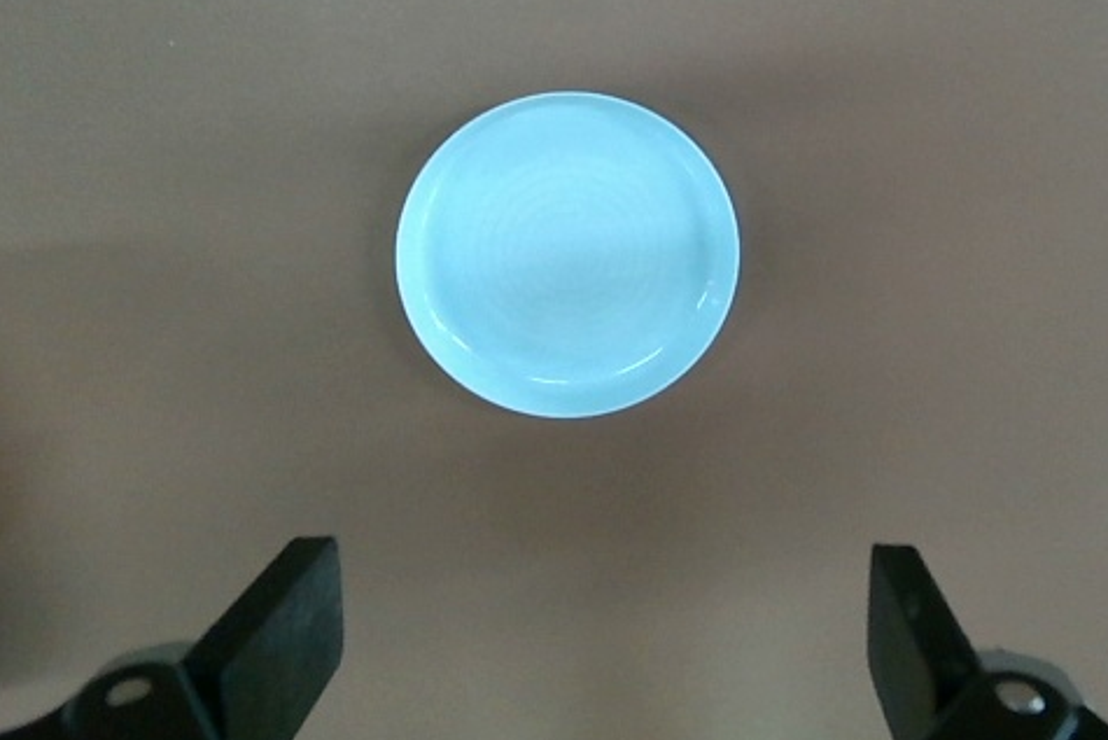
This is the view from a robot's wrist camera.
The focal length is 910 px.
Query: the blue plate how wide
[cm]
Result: About 18.3 cm
